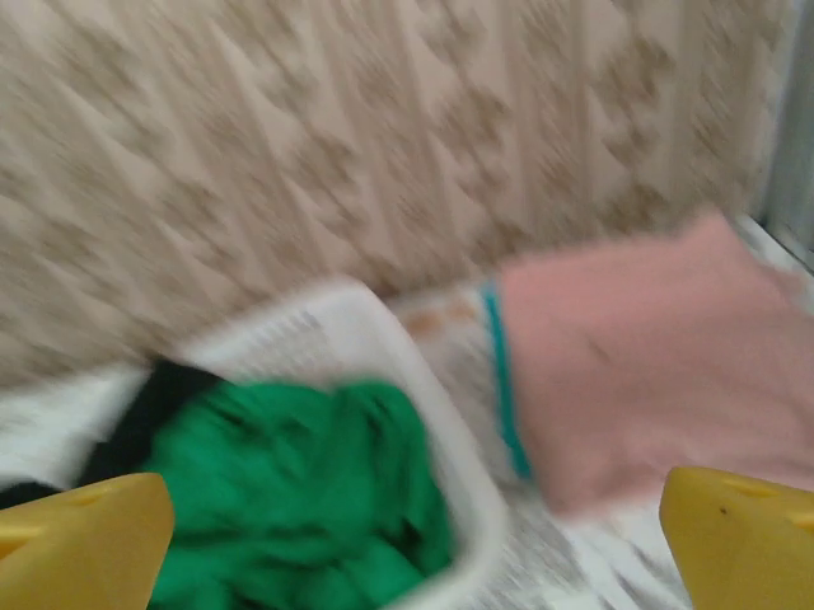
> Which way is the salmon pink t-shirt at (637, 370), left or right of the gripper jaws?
right
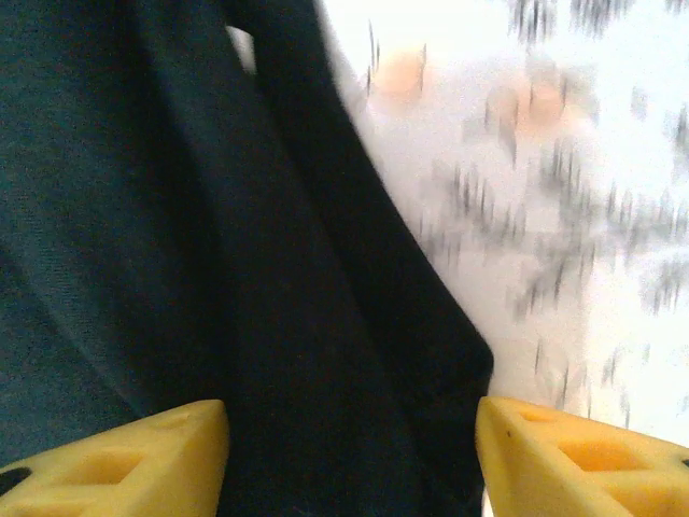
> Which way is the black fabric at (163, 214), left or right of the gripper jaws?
left
